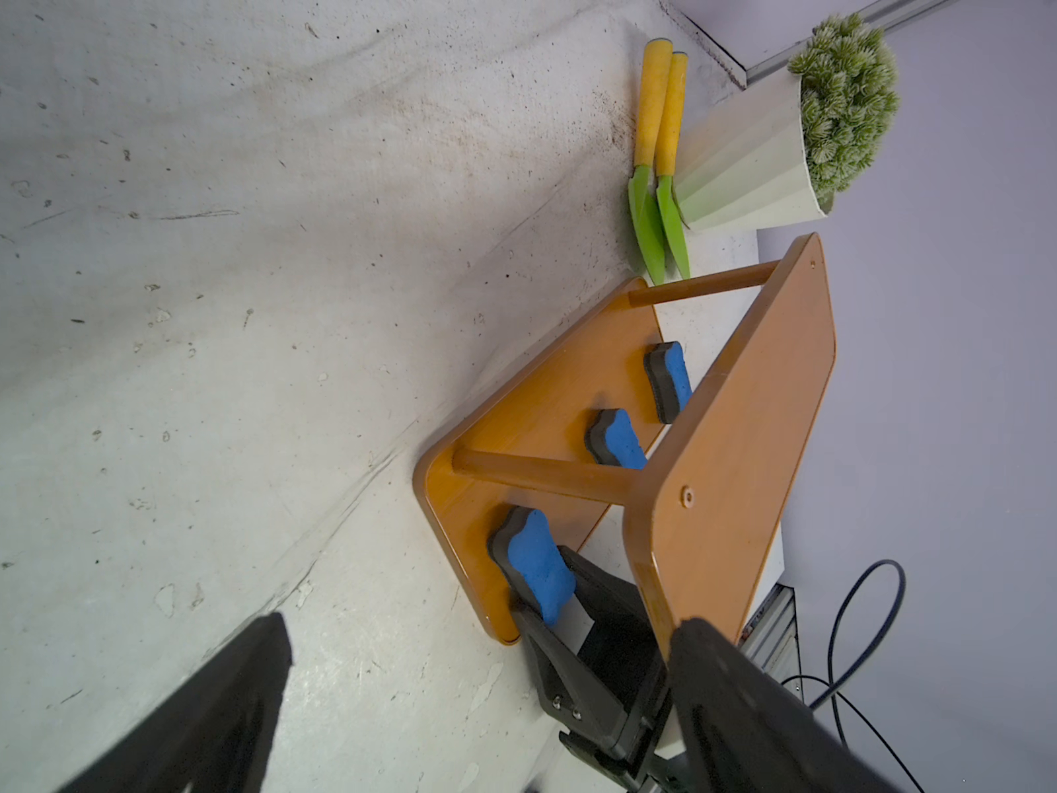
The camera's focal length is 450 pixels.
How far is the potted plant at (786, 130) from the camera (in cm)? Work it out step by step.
Physical span ≈ 12.0 cm
Edges: (751, 86), (835, 192)
Span in the image = √((835 − 751)² + (192 − 86)²) = 135 px
Depth = focal length × physical span ÷ span in the image = 450 × 12.0 ÷ 135 = 40.0 cm
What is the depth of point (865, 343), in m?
0.606
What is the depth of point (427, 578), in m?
0.260
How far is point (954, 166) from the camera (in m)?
0.530
